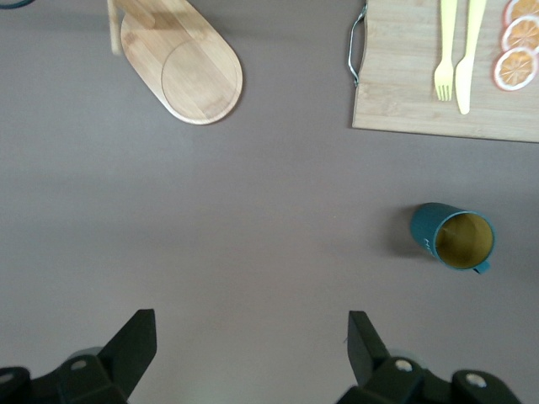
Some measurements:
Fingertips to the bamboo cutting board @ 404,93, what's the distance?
Measured at the fingertips, my distance to the bamboo cutting board @ 404,93 is 44.7 cm.

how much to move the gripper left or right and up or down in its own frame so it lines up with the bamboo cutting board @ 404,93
The sideways and vertical offset from the gripper's axis to the bamboo cutting board @ 404,93 is 20.8 cm to the right and 20.2 cm up.

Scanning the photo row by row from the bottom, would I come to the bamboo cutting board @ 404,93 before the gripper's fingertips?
No.

